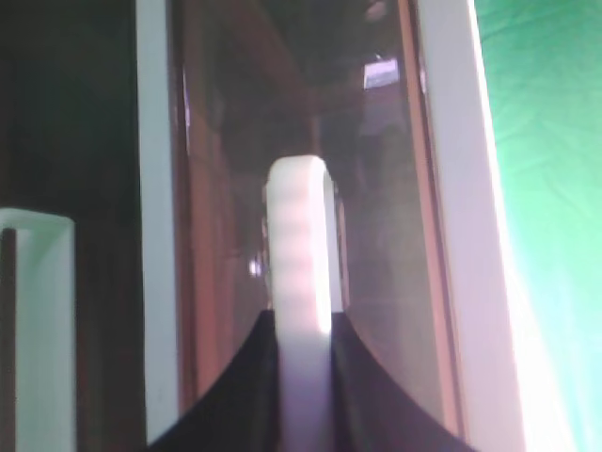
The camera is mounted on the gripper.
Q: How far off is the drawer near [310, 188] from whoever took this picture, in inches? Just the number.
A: 4.0
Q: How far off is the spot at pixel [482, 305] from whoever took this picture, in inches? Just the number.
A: 4.6
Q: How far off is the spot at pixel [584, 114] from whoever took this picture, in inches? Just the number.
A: 13.5
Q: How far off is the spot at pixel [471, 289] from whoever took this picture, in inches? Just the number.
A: 4.7
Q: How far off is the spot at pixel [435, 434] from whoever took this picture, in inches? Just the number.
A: 2.7
